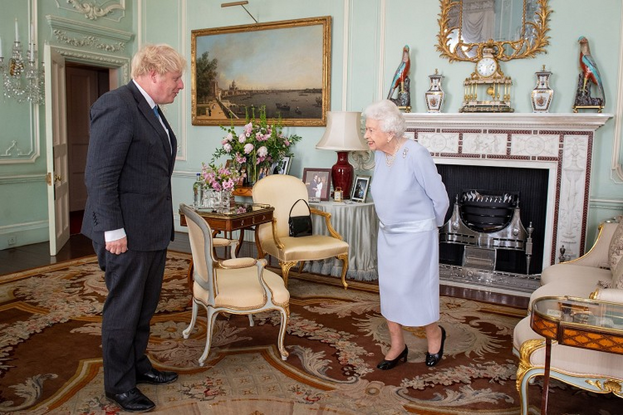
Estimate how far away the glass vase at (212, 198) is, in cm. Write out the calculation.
Opposite edges: (212, 188), (212, 208)
Physical size ~ 16.0 cm
Apparent size = 208 - 188 = 20 px
Focal length ~ 560 px
Distance from the camera = focal length * physical size / apparent size = 560 * 16.0 / 20 = 448.0 cm
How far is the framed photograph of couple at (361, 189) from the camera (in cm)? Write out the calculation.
Opposite edges: (363, 176), (357, 202)
Physical size ~ 27.0 cm
Apparent size = sqrt((363 - 357)**2 + (202 - 176)**2) = 27 px
Distance from the camera = focal length * physical size / apparent size = 560 * 27.0 / 27 = 560.0 cm
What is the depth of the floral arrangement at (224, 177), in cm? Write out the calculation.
Opposite edges: (200, 174), (242, 182)
Physical size ~ 33.2 cm
Apparent size = sqrt((242 - 200)**2 + (182 - 174)**2) = 43 px
Distance from the camera = focal length * physical size / apparent size = 560 * 33.2 / 43 = 432.4 cm
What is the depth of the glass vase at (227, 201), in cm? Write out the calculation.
Opposite edges: (226, 189), (226, 213)
Physical size ~ 18.7 cm
Apparent size = 213 - 189 = 24 px
Distance from the camera = focal length * physical size / apparent size = 560 * 18.7 / 24 = 436.3 cm
